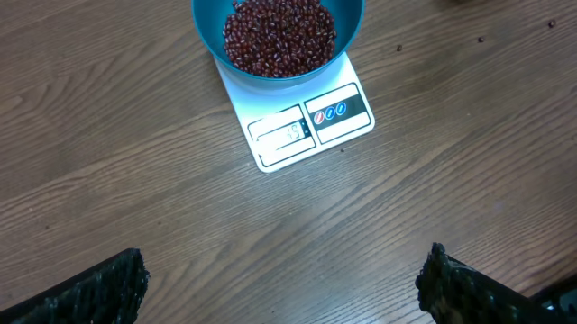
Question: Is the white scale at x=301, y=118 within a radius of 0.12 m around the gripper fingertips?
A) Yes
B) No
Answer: B) No

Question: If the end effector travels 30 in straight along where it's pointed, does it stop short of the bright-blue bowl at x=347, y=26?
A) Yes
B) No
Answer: B) No

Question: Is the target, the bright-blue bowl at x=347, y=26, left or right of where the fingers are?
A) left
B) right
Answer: B) right

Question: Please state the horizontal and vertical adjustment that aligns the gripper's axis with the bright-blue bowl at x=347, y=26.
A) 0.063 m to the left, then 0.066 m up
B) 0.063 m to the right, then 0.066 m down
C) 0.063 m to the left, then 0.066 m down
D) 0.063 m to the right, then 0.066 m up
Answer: D) 0.063 m to the right, then 0.066 m up

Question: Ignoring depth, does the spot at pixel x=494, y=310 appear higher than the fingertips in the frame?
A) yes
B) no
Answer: B) no

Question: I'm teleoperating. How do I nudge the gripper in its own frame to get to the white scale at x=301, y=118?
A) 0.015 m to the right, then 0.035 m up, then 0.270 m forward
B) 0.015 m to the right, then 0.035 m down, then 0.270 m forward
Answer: B) 0.015 m to the right, then 0.035 m down, then 0.270 m forward

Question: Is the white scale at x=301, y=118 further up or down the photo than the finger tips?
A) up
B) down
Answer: A) up

